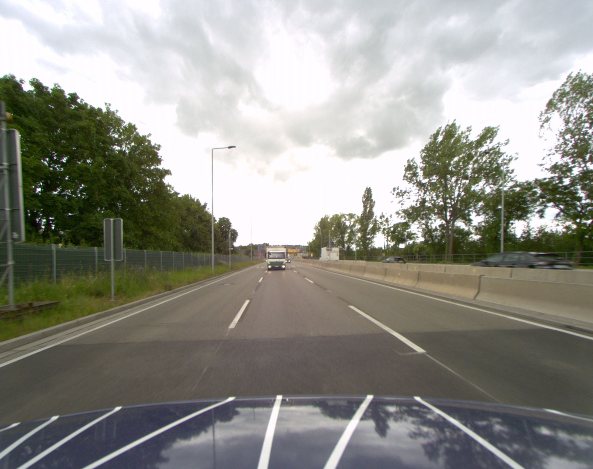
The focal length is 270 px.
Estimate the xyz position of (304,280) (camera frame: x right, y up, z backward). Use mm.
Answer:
(397, -2754, -15658)

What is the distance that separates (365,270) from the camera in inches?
742

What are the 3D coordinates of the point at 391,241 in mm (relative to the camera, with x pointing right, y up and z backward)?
(22002, -2049, -64885)

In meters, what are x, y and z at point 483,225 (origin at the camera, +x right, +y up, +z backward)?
(27.91, 1.09, -42.61)

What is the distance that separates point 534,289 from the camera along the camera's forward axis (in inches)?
264

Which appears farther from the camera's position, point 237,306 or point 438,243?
point 438,243

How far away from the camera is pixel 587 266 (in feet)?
31.7

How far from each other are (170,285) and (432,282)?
37.6 ft

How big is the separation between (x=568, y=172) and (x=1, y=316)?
1513 inches

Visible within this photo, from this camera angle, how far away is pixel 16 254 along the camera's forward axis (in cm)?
862

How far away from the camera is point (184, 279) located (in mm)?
16585

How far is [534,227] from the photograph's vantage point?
3570cm

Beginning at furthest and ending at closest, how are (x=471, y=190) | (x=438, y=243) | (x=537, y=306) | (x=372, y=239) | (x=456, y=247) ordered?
(x=372, y=239) > (x=456, y=247) > (x=438, y=243) > (x=471, y=190) > (x=537, y=306)

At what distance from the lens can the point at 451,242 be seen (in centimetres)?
4252

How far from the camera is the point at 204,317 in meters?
7.37

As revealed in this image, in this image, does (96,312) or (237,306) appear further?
(237,306)

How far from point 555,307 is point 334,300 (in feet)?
17.0

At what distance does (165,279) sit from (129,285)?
3.20 m

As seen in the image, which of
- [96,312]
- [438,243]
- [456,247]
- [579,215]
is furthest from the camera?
[456,247]

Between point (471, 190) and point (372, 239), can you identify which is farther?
point (372, 239)

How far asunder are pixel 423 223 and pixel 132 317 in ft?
168

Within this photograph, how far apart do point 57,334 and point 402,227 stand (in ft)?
191

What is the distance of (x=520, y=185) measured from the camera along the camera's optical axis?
112ft
